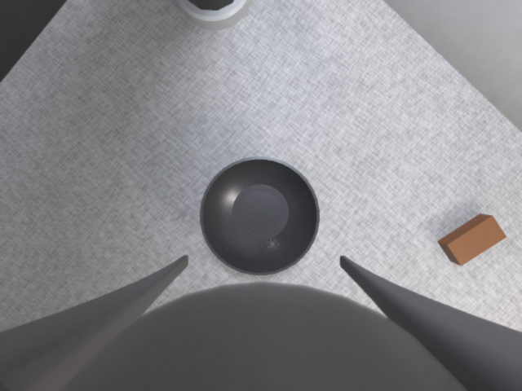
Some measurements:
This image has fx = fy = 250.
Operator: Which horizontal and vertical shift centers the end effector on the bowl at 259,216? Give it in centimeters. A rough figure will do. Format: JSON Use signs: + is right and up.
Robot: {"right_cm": 0, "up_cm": 1}
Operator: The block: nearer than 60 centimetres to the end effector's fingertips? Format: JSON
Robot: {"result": true}
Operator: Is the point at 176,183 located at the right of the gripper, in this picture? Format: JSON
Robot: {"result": false}
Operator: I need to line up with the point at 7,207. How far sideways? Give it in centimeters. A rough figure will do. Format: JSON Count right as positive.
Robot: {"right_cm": -32}
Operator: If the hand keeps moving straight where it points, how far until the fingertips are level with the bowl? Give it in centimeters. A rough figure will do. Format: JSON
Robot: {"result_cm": 15}
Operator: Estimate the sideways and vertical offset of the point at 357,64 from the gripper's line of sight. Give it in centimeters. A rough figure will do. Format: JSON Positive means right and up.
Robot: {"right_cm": 11, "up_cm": 19}
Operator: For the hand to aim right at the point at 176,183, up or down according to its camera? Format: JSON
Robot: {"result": "up"}
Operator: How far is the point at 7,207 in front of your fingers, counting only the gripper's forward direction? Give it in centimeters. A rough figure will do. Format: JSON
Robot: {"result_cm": 16}
